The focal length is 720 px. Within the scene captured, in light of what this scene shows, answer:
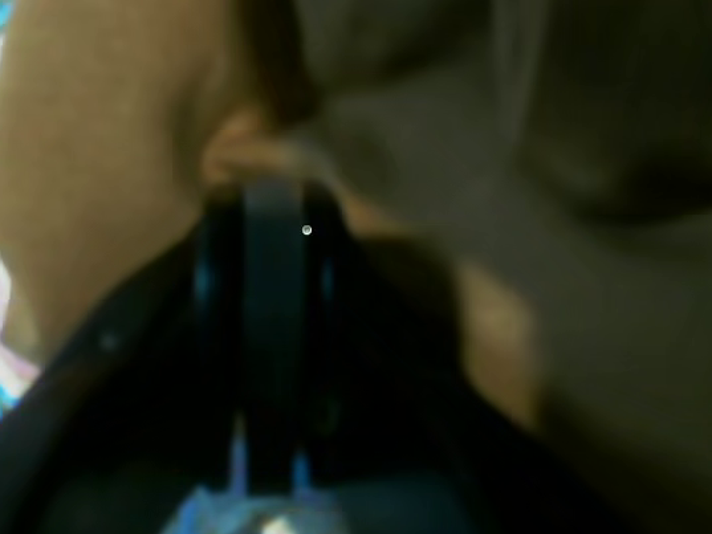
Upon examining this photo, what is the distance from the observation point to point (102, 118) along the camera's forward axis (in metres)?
0.112

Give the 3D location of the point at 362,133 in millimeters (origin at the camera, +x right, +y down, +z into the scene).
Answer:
(1, -23, 126)

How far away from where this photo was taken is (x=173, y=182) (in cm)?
11.5

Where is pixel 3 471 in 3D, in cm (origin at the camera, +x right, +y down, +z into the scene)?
(-3.2, 1.9, 6.2)

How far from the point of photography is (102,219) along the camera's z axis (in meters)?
0.112

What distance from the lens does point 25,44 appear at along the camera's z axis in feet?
0.360

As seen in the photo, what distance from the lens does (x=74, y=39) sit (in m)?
0.110

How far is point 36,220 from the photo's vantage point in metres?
0.111

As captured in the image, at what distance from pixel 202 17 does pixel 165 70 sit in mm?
11

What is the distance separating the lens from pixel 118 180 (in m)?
0.113

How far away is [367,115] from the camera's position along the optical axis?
127 mm

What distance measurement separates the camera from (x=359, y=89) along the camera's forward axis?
0.126m

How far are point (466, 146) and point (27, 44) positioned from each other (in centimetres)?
7.5

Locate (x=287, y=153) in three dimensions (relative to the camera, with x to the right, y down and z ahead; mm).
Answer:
(-12, -20, 123)
